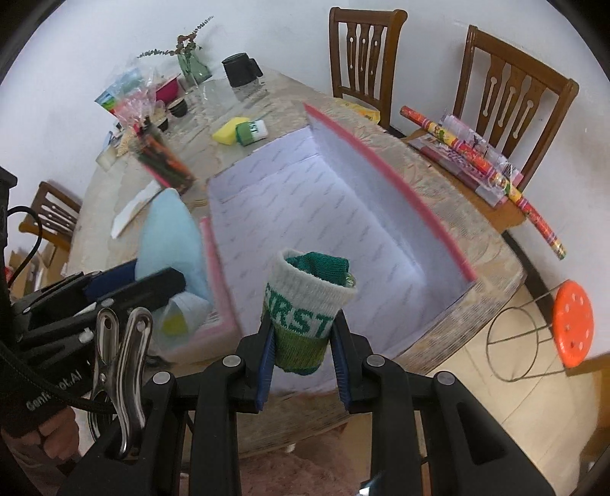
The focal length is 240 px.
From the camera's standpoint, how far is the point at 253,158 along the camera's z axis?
292mm

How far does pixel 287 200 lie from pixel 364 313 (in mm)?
169

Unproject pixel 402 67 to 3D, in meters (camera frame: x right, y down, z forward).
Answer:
(0.473, -0.923, 0.795)

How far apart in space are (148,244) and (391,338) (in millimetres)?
205

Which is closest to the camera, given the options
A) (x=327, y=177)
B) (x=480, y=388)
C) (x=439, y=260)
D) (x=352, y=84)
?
(x=439, y=260)

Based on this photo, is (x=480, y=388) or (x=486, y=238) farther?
(x=480, y=388)

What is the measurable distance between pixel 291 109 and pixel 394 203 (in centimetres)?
36.5

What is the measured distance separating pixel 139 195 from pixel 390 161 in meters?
0.493

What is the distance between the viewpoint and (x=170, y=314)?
10.5 cm

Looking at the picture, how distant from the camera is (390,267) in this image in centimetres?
22.3

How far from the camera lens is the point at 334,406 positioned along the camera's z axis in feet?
0.592

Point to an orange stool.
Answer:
[572, 324]

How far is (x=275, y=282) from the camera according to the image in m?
0.103

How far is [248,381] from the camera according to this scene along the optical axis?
2.83 inches

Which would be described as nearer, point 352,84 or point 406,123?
point 352,84

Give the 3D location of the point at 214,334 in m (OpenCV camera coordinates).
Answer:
(-0.076, 0.065, 0.179)

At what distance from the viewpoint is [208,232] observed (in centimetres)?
23.2

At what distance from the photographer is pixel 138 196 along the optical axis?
408mm
